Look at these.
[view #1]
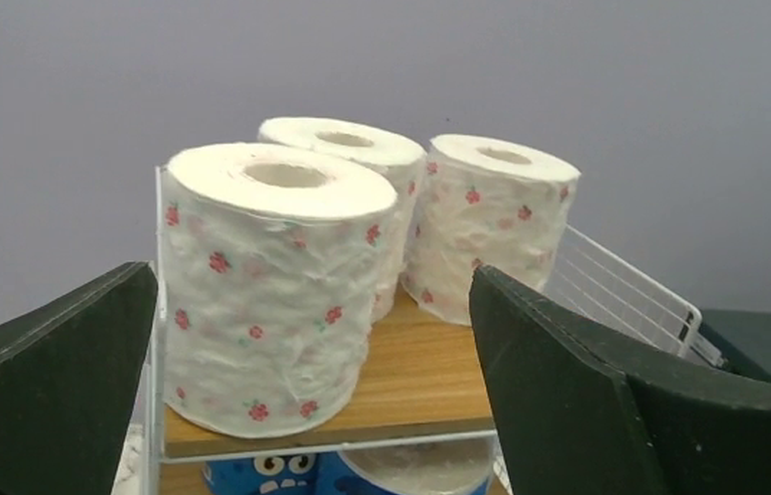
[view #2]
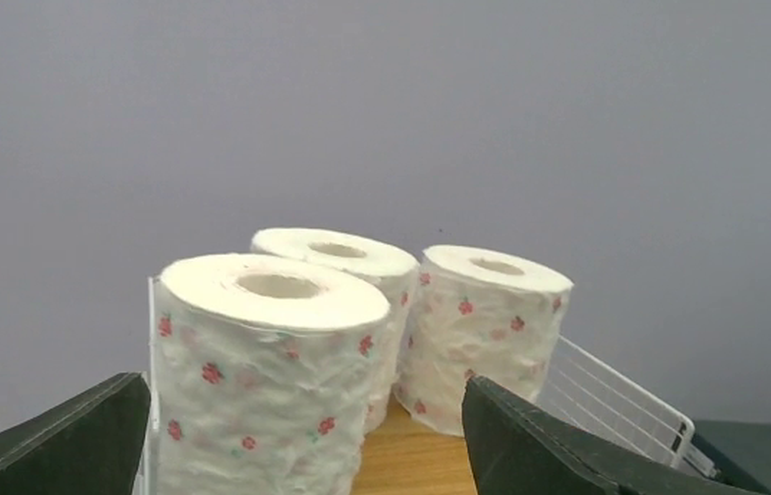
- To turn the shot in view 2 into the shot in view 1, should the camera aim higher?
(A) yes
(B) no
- B
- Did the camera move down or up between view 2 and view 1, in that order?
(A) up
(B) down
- B
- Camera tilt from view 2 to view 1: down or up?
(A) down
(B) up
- A
